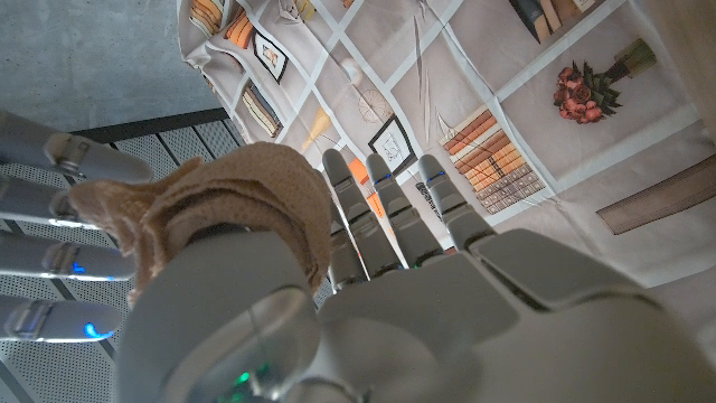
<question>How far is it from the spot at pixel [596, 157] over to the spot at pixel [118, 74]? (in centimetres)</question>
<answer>152.0 centimetres</answer>
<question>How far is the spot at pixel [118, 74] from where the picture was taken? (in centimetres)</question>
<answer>99.8 centimetres</answer>
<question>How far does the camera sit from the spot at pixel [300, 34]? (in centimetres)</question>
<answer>57.8 centimetres</answer>
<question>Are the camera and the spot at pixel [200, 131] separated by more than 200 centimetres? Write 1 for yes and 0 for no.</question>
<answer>0</answer>
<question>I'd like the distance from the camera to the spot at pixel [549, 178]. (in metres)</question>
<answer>0.456 metres</answer>
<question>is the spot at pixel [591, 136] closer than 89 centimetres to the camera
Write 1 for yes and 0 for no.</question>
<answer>1</answer>
